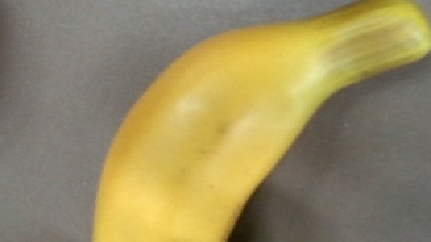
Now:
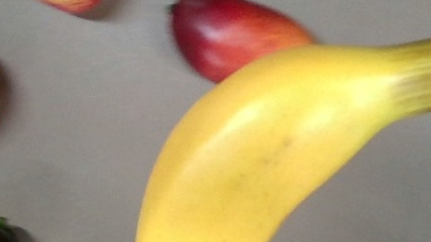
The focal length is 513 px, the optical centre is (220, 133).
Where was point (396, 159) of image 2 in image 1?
out of view
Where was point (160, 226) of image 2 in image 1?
moved
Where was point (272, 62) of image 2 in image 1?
moved
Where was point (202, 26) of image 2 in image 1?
out of view
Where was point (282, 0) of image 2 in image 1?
out of view
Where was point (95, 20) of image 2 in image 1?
out of view
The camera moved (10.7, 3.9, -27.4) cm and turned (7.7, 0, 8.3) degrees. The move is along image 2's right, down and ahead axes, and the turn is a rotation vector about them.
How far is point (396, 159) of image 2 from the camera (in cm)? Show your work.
In image 1: out of view, so can't triangulate
Depth ≈ 38.9 cm
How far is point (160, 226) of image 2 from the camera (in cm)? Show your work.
In image 1: it moved, so can't triangulate
Depth ≈ 13.0 cm
